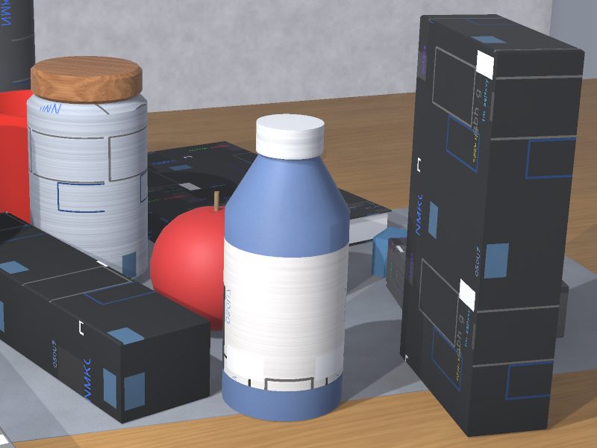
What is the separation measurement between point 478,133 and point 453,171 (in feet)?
0.113

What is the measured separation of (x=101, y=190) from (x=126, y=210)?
0.021 metres

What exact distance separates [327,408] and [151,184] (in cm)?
31.5

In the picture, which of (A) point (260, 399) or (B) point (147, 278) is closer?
(A) point (260, 399)

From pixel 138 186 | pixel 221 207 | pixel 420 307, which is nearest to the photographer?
pixel 420 307

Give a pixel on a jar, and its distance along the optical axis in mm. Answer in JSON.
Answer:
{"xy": [90, 157], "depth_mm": 709}

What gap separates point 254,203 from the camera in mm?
573

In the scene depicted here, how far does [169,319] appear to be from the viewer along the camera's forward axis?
0.603 meters

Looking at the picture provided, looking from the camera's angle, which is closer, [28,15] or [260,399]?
[260,399]

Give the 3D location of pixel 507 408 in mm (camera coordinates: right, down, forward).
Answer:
(93, 82, 587)

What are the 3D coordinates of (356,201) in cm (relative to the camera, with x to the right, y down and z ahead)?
(3.8, -1.5, 85.7)

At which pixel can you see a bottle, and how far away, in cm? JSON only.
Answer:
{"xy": [285, 278], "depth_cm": 57.4}

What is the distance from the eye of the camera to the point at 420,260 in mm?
633

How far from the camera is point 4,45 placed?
0.872 meters

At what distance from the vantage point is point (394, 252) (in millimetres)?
741

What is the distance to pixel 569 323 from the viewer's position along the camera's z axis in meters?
0.718

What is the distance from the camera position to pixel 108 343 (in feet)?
1.914

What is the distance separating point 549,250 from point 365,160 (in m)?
0.465

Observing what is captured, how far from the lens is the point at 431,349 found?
624 mm
